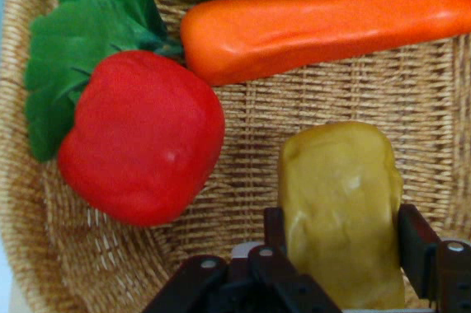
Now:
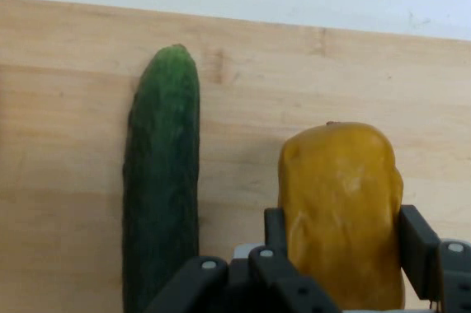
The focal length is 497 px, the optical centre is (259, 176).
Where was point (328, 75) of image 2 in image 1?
out of view
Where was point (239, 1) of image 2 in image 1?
out of view
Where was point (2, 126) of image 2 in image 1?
out of view
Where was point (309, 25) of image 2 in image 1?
out of view
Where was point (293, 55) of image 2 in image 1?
out of view
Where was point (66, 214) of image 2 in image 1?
out of view
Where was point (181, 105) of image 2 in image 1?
out of view
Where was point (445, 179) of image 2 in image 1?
out of view
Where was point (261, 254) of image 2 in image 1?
on the gripper
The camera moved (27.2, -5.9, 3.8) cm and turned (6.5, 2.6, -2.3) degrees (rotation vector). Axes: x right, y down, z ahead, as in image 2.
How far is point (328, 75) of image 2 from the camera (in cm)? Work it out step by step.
Match in image 1: out of view, so can't triangulate
Depth ~ 31.0 cm
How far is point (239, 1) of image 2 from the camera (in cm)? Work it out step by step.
Match in image 1: out of view, so can't triangulate
Depth ~ 33.4 cm
